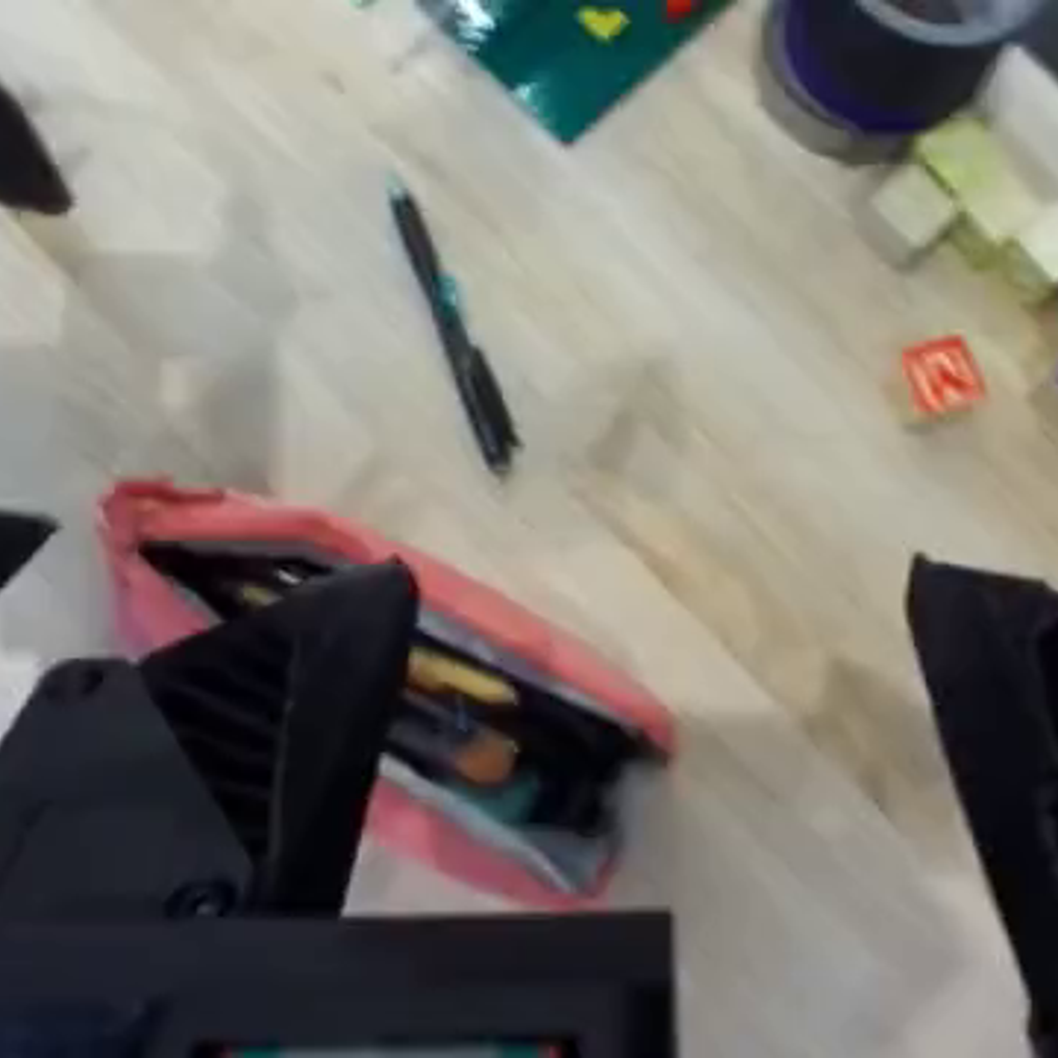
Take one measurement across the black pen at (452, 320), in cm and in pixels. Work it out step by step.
Real span ≈ 13.5 cm
Endpoints: (402, 186), (507, 466)
Span in pixels = √((507 − 402)² + (466 − 186)²) = 299 px
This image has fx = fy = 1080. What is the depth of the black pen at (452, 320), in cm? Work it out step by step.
Depth = focal length × real span / span in pixels = 1080 × 13.5 / 299 = 48.8 cm
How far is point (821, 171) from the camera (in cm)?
50.7
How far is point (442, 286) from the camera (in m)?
0.472
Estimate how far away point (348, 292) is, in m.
0.476
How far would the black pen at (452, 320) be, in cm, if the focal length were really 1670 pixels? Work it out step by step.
Depth = focal length × real span / span in pixels = 1670 × 13.5 / 299 = 75.4 cm
